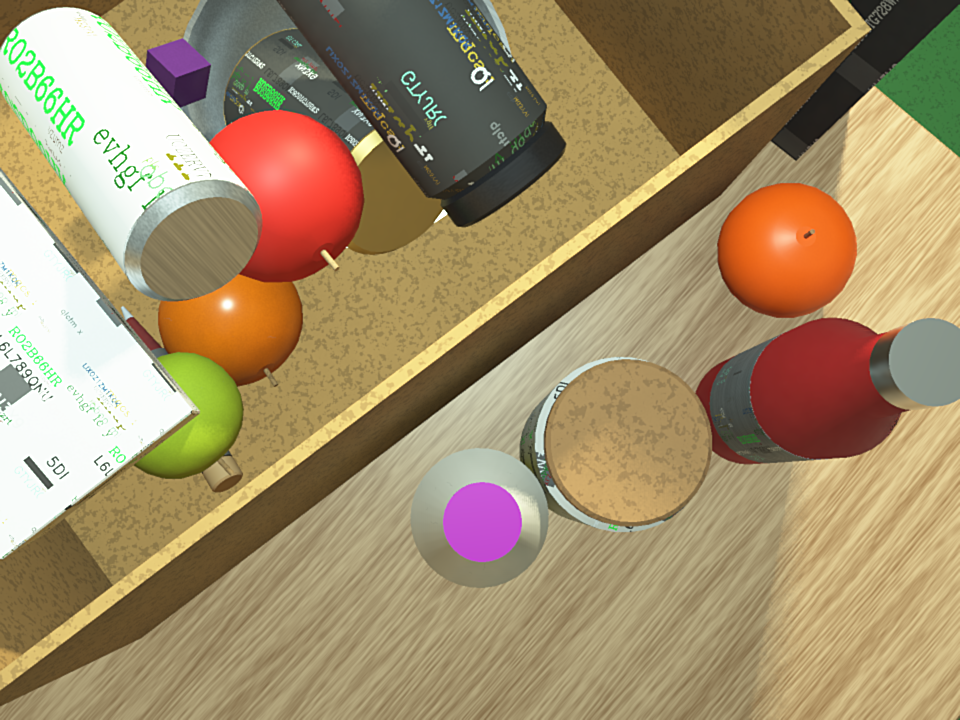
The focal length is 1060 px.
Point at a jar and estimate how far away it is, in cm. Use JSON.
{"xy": [437, 96], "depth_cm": 42.1}
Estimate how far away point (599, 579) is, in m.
0.57
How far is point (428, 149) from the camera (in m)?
0.43
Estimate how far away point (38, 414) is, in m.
0.38
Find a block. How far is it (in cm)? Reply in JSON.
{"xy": [179, 71], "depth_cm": 51.3}
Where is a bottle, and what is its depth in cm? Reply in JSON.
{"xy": [827, 389], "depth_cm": 41.0}
